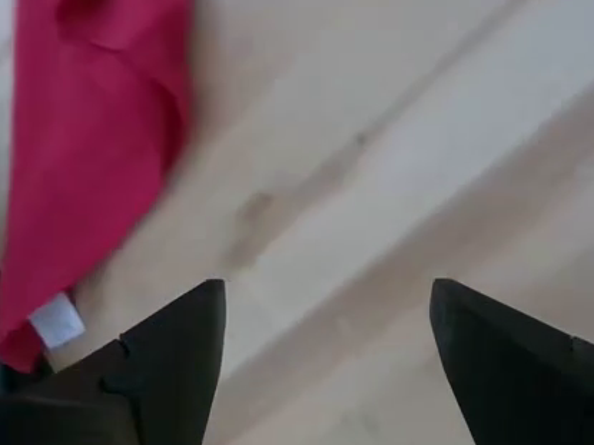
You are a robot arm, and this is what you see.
i need the depth for the point at (528, 9)
I need it in centimeters. A rough figure will do. Use a full sentence.
=> The distance between the camera and the point at (528, 9) comes out to 18 cm.
Compare the depth of the point at (119, 205) and the point at (474, 271). Which is farther? Use a full sentence.
=> Comparing how far the point at (119, 205) and the point at (474, 271) are from the camera, the farther is the point at (119, 205).
The point at (35, 219) is how far from the camera, in centimeters? A rough figure will do. Use a full sentence.
=> Measured from the camera, the point at (35, 219) is 25 cm away.
When you look at this picture and think about how far things are from the camera, which would you say is nearer, the point at (56, 379) or the point at (390, 399)? Use a full sentence.
=> Checking the point at (56, 379) against the point at (390, 399), the one with less depth is the point at (56, 379).
How far is the point at (252, 404) from where the picture was taken, in centimeters? A rough figure will do. Use a full sentence.
=> The point at (252, 404) sits 22 cm from the camera.
